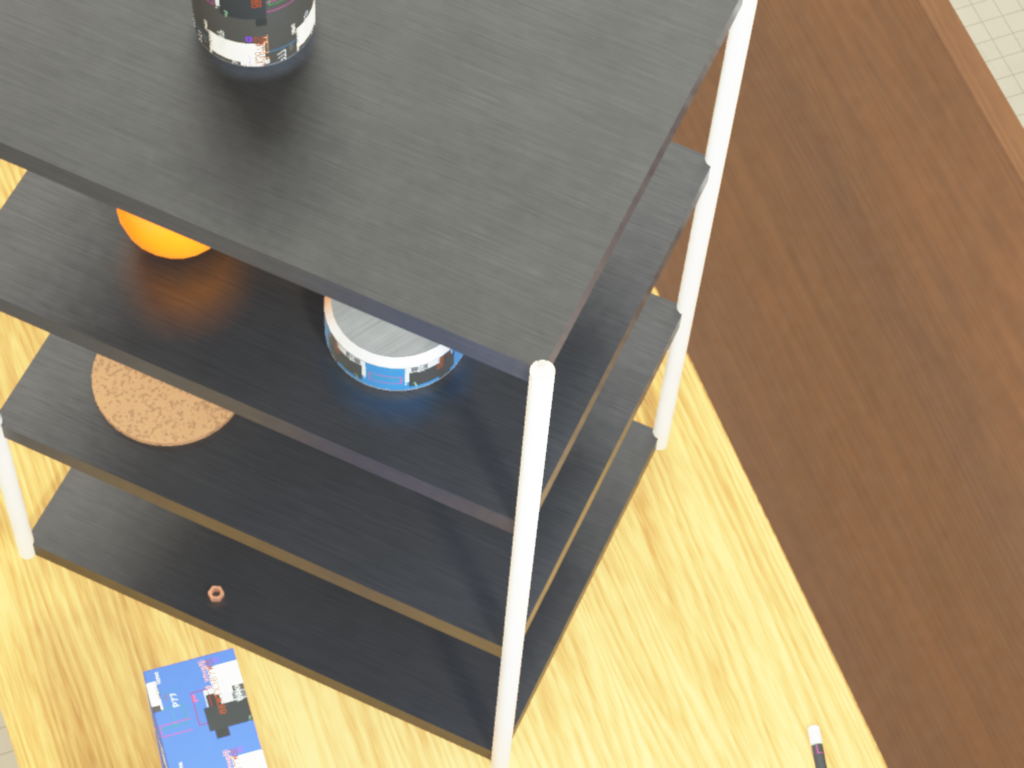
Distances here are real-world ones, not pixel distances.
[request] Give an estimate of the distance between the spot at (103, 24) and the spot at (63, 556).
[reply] 0.54 m
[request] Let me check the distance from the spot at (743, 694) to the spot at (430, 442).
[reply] 0.43 m
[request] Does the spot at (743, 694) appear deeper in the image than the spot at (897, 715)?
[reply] no
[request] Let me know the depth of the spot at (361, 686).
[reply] 1.80 m
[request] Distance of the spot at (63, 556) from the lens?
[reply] 1.84 m
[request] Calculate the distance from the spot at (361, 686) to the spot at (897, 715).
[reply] 0.66 m
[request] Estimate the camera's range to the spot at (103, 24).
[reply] 1.41 m
